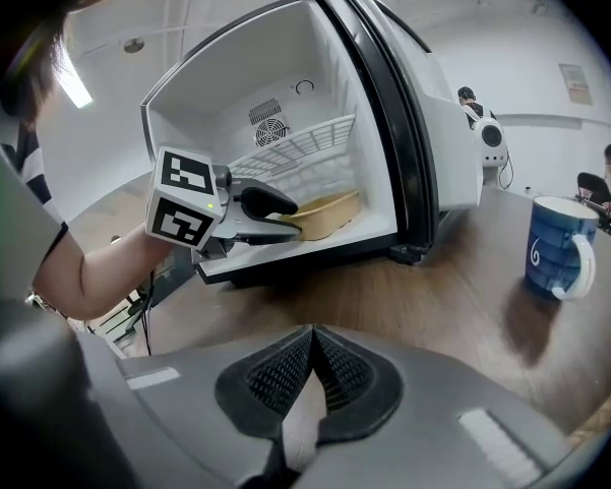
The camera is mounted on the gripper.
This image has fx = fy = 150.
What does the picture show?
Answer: A hand-held gripper reaches into an open mini fridge holding a yellowish container, with a blue mug on the wooden table to the right.
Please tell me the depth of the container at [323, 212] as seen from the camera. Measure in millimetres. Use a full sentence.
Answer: The photo places the container at [323, 212] at a depth of 232 mm.
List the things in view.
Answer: Open mini fridge, wire shelf, yellowish container, two grippers, marker cube, blue mug, wooden table, people
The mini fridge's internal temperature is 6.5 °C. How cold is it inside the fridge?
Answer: It is 6.5 °C inside the fridge.
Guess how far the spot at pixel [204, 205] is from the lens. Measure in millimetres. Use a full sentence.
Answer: The photo places the spot at pixel [204, 205] at a depth of 127 mm.
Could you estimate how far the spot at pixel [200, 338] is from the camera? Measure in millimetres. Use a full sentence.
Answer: Looking through the camera, the spot at pixel [200, 338] is about 199 mm away.
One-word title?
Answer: Fridge
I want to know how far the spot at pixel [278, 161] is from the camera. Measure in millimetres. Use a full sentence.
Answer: In camera coordinates, the spot at pixel [278, 161] has a depth of 331 mm.
